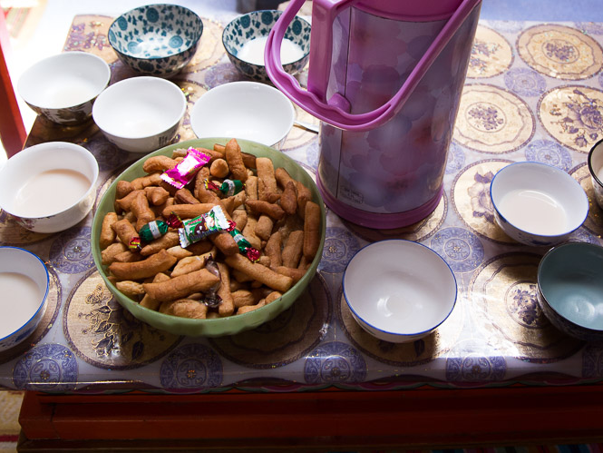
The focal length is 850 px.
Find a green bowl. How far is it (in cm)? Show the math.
Location: (218, 322)
Edge pixels: (108, 289), (325, 209)
Span in the image = √((325 − 108)² + (289 − 209)²) = 231 px
Actual span ≈ 21.7 cm
Distance = focal length × actual span / span in the image = 850 × 21.7 / 231 = 79.8 cm
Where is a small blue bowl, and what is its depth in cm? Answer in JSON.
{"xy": [588, 290], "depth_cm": 89.3}
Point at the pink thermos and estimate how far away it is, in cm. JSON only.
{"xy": [391, 44], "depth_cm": 77.9}
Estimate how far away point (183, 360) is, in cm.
82.0
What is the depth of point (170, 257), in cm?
81.5
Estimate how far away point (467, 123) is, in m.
1.086
